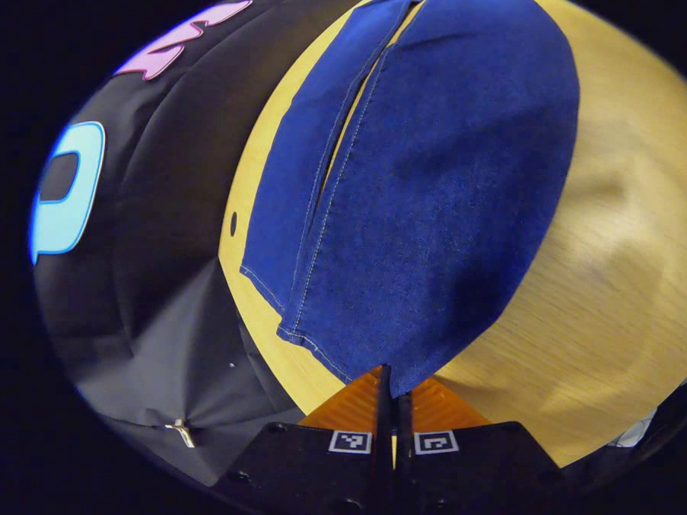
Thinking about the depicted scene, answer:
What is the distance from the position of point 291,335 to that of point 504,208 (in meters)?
0.20

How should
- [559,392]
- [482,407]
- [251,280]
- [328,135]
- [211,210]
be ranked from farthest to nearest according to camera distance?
[211,210] → [251,280] → [328,135] → [482,407] → [559,392]

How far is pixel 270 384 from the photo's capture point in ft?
1.63

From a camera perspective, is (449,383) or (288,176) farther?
(288,176)

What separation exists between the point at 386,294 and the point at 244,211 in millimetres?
356

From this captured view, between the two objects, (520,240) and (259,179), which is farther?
(259,179)

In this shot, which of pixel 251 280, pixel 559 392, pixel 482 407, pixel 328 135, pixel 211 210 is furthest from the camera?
pixel 211 210

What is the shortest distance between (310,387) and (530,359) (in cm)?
21.2

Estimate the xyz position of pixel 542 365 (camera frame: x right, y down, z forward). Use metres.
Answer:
(0.084, 0.056, 0.070)

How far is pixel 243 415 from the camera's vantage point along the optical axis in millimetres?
407

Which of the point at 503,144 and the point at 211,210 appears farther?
the point at 211,210

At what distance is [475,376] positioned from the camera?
95 millimetres

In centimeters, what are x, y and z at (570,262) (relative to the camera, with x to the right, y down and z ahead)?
(8.8, 0.2, 6.5)

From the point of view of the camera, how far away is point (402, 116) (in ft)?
0.42

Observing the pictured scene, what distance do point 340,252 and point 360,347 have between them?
74 millimetres

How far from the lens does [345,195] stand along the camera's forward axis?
0.16m

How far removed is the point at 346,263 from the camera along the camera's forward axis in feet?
0.53

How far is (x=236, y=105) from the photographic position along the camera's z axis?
1.293 ft

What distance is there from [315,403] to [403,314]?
17.5 cm

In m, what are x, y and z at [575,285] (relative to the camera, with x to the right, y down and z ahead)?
(0.090, 0.013, 0.063)

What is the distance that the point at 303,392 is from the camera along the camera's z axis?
0.23 m

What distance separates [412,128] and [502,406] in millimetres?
183

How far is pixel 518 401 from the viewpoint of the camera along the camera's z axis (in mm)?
75
